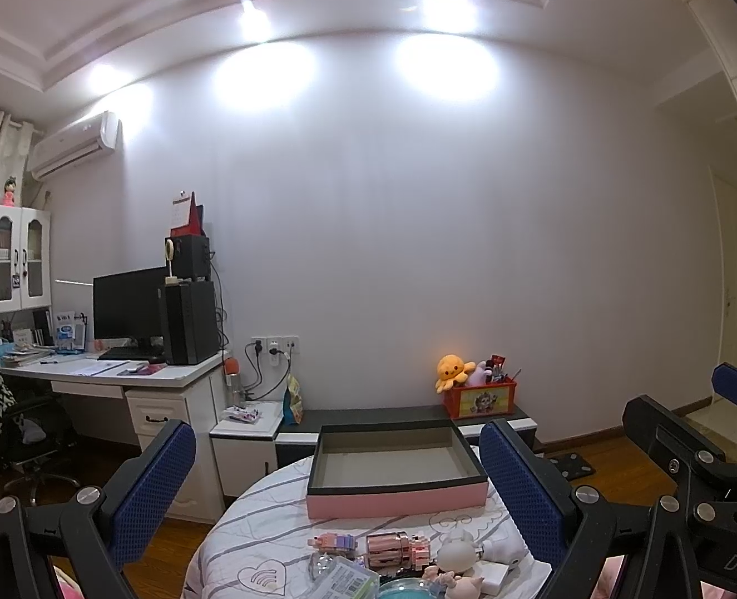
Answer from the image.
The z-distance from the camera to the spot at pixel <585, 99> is 65.6in.
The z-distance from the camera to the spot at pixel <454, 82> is 64.5in.
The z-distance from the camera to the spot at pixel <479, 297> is 65.9in.
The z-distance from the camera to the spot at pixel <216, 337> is 61.3in.
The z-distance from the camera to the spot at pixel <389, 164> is 64.5in.
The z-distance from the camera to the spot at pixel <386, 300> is 65.3in.
